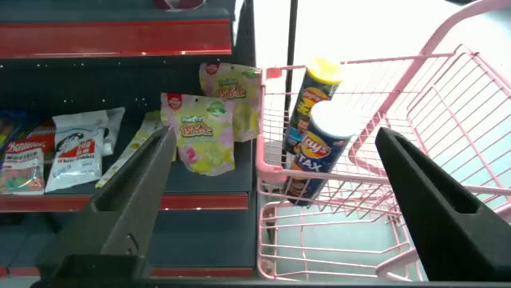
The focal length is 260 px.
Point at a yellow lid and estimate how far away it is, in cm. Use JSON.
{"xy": [323, 70], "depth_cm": 44.2}
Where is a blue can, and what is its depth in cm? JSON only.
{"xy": [327, 136], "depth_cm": 35.2}
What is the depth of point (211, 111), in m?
0.565
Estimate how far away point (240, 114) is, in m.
0.699
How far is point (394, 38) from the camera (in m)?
2.199
